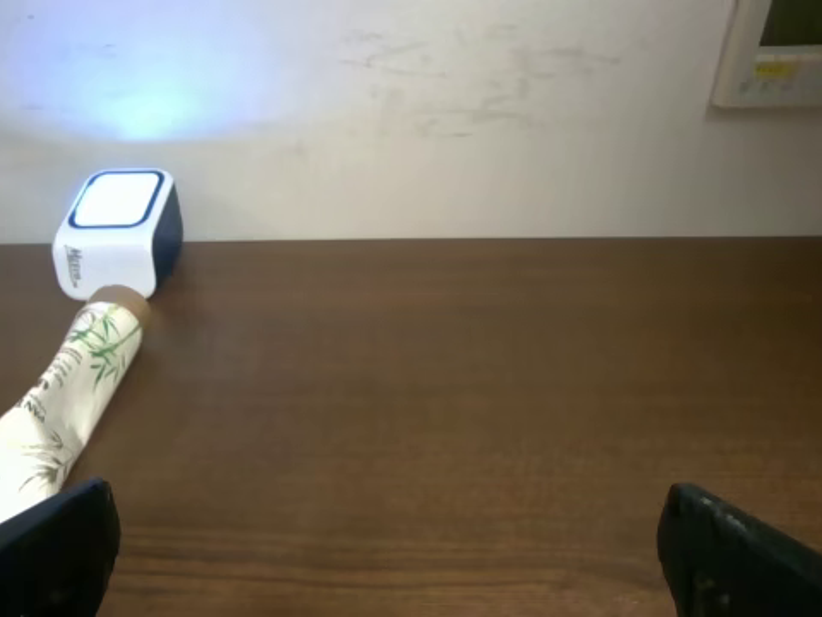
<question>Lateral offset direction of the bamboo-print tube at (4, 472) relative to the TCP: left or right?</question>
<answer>left</answer>
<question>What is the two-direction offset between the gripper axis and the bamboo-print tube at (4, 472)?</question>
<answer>0.195 meters left, 0.122 meters down</answer>
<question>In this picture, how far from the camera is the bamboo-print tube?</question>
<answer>about 0.280 meters</answer>
